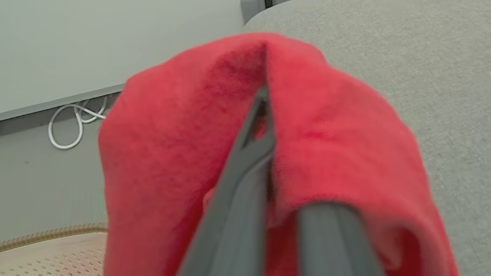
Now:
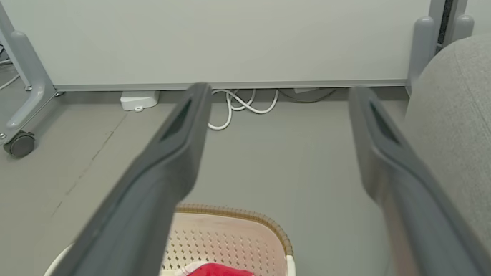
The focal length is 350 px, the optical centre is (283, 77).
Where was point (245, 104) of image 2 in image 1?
[96, 114]
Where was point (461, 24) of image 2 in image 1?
out of view
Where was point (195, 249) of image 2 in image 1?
out of view
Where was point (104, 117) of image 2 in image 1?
out of view
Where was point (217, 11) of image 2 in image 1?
[30, 25]
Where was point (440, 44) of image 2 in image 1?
hidden
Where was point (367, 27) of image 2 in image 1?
[197, 13]
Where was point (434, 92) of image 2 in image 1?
hidden
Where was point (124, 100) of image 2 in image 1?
out of view
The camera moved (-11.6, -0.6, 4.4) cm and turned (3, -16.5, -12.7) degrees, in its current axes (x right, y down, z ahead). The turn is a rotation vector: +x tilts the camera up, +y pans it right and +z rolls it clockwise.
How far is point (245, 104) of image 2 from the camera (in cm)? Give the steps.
Same point in image 1: (96, 114)
Lens distortion: small
Without the rotation = (96, 114) rotated by (-3, 16.5, 12.7) degrees = (205, 100)
Parallax in x = 205 - 245 = -40 px
Pixels from centre = 205 - 283 = -78 px
Depth = (focal length · move right - pixels from centre · move ahead) / parallax = (350 · (-11.6) - (-78) · 4.4) / (-40) = (-4060 - (-343.2)) / (-40) = -3716.8 / (-40) = 92.9 cm
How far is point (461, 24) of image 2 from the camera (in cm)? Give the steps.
Same point in image 1: out of view, so can't triangulate
Depth by eye ≈ 74.2 cm
